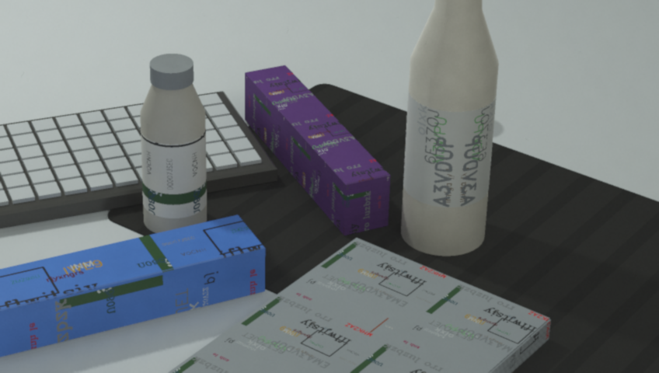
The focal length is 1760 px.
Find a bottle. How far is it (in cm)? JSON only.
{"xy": [173, 147], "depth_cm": 121.3}
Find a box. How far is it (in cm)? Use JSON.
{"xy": [317, 150], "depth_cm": 127.4}
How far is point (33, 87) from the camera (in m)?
1.442
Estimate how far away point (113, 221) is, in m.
1.266
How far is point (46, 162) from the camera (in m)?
1.301
